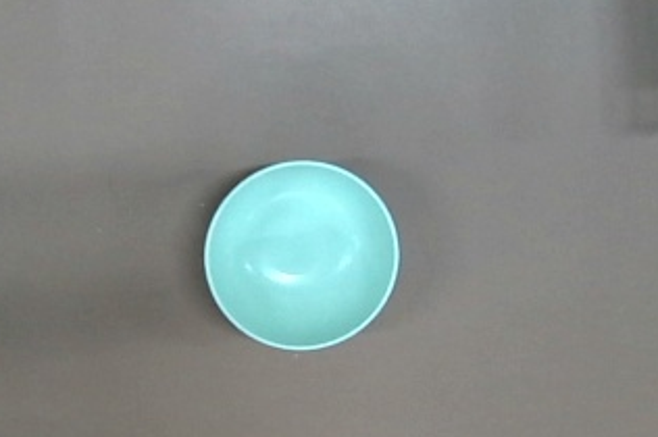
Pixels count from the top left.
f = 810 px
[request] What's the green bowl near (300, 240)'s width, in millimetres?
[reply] It measures about 138mm.
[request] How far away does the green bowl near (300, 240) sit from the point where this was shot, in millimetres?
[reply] About 606mm from the camera.
